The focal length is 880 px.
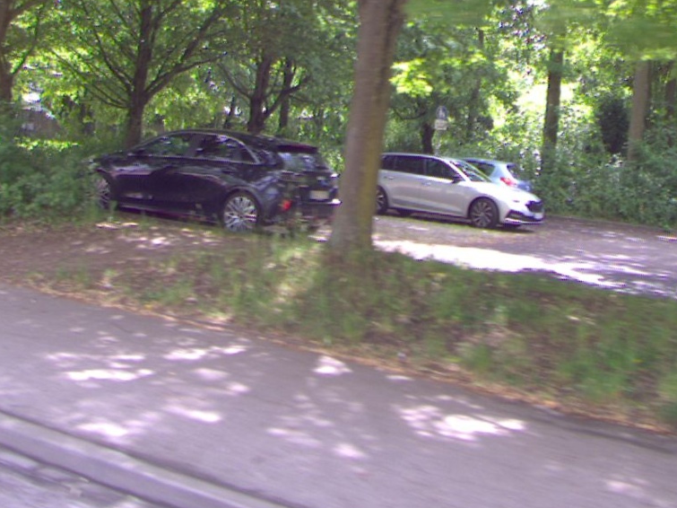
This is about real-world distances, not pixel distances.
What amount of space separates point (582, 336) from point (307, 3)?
8675mm

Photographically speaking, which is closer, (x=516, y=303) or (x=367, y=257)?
(x=516, y=303)

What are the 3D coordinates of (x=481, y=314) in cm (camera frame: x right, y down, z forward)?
(129, 52, 802)

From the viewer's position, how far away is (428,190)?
19.4 metres

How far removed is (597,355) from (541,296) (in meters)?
1.47

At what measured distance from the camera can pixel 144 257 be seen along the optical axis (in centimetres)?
977

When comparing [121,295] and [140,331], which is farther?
[121,295]

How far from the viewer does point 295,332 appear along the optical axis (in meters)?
7.57

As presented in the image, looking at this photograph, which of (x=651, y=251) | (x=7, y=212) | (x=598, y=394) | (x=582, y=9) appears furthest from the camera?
(x=651, y=251)

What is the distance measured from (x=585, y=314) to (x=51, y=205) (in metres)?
6.47

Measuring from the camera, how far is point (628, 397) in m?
6.44

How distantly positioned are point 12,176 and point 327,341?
19.6 feet

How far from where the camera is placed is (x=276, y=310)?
25.4ft

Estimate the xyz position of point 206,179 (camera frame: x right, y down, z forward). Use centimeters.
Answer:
(-183, -100, 1225)

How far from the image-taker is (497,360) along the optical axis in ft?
23.0

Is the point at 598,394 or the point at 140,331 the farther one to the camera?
the point at 140,331

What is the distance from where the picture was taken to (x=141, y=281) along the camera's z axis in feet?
29.4

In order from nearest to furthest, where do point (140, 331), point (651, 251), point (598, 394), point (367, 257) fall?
point (598, 394)
point (140, 331)
point (367, 257)
point (651, 251)

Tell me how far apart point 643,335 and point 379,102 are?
329 cm

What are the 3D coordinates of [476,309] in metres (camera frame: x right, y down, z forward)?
(1.27, 0.48, 8.17)

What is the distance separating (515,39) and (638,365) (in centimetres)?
2870

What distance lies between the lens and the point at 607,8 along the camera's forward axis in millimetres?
4701

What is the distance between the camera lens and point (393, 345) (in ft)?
24.3
